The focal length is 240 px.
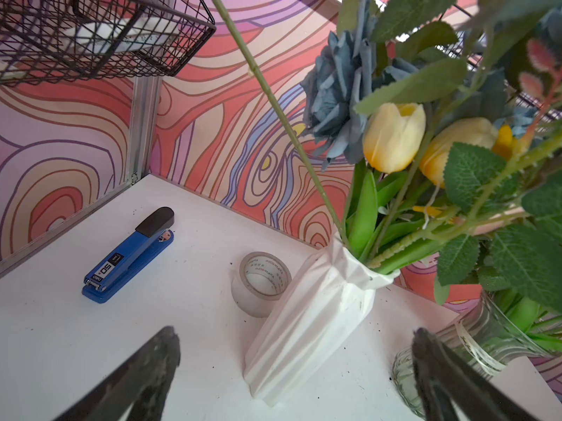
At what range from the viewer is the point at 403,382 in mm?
387

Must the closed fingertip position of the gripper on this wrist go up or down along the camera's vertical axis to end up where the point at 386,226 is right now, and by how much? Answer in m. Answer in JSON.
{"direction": "up", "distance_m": 0.038}

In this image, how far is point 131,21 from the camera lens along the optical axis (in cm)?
16.3

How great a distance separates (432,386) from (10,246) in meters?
0.52

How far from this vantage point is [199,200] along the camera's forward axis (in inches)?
21.80

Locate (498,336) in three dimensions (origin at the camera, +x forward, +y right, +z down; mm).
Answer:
(298, 285, 154)

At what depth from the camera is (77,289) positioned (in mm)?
317

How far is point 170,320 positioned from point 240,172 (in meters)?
0.33

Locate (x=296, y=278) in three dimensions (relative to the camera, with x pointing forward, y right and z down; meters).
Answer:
(0.248, 0.017, 0.067)

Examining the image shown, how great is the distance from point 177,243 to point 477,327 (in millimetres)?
486

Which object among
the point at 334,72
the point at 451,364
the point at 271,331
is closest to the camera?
the point at 451,364

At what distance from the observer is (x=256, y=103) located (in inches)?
19.35

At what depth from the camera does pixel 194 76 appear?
47.7cm

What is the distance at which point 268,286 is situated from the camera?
1.466 feet

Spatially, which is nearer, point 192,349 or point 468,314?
point 192,349

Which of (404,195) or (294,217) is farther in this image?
(294,217)

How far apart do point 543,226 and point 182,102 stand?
56.2 cm

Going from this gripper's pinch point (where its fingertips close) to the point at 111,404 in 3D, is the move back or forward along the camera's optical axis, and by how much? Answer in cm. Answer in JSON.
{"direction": "back", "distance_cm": 3.0}

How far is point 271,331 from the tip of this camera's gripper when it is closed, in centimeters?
19.1

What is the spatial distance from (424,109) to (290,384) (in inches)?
11.27

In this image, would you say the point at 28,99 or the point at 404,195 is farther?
the point at 28,99

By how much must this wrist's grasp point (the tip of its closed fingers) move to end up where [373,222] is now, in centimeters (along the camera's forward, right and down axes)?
(8.2, 6.7, -4.1)

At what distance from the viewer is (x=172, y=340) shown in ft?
0.31

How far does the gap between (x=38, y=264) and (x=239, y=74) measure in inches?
16.65

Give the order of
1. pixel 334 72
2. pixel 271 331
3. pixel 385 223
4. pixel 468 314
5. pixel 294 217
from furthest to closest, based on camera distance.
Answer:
1. pixel 294 217
2. pixel 468 314
3. pixel 271 331
4. pixel 385 223
5. pixel 334 72

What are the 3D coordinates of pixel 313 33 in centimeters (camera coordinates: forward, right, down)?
(42.5, 6.0, -30.5)

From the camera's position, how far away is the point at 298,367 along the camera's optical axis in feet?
0.82
